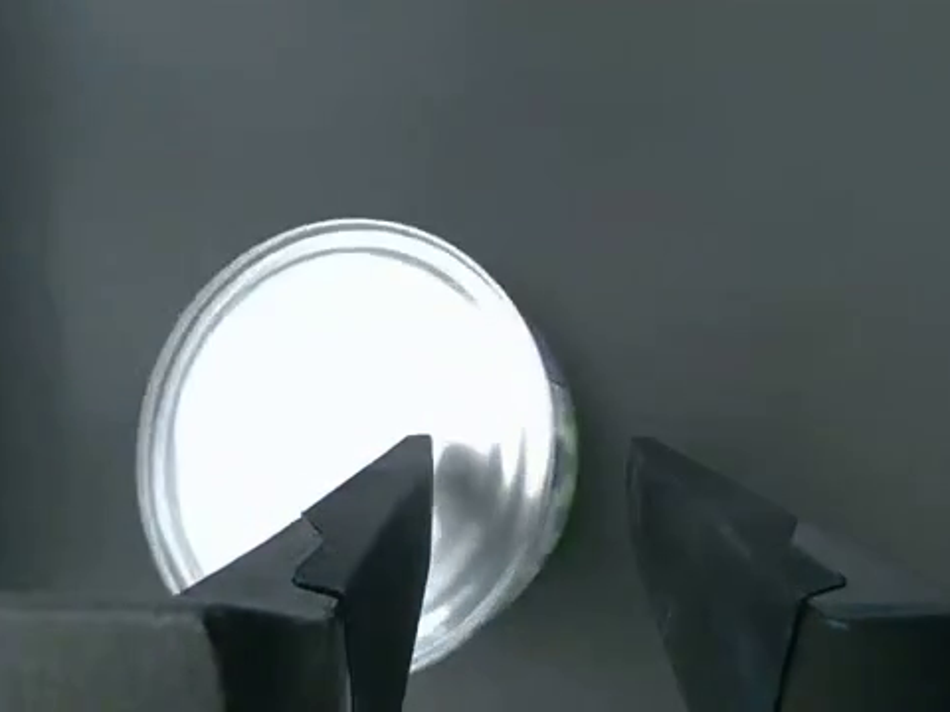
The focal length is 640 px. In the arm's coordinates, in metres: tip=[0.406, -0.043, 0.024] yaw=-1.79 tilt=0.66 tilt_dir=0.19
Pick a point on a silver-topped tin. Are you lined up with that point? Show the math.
Silver-topped tin: pixel (353, 343)
Where the gripper would land if lowered straight down: (529, 474)
Offset right in the image ~ -0.032 m
Offset up in the image ~ 0.025 m
Image right, in the arm's axes = (cos(yaw), sin(yaw)) = (cos(-1.79), sin(-1.79)) = (-0.217, -0.976)
Image up, in the arm's axes = (-sin(yaw), cos(yaw)) = (0.976, -0.217)
Move = offset right * image right + offset up * image up = -0.032 * (-0.217, -0.976) + 0.025 * (0.976, -0.217) = (0.031, 0.026) m
Goal = tip + move = (0.406, -0.043) + (0.031, 0.026) = (0.437, -0.017) m
Length of the move = sqrt(0.031**2 + 0.026**2) = 0.040 m
Lined up (within 0.02 m)? 0.040 >= 0.02, so no
